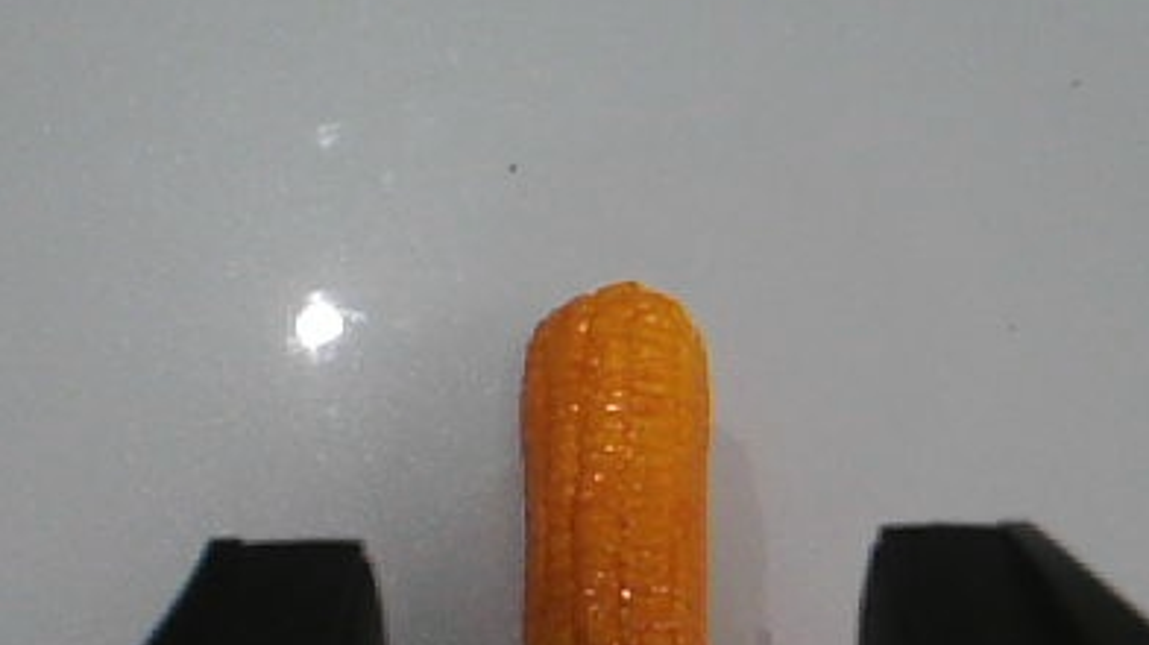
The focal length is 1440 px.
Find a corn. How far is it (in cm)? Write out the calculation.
Location: (614, 406)
Edge pixels: (526, 603), (704, 603)
Span in pixels = 704 - 526 = 178 px
Physical span ≈ 3.8 cm
Depth = focal length · physical span / span in pixels = 1440 · 3.8 / 178 = 30.7 cm
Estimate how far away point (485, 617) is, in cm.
34.1
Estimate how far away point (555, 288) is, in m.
0.388
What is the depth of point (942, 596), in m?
0.104
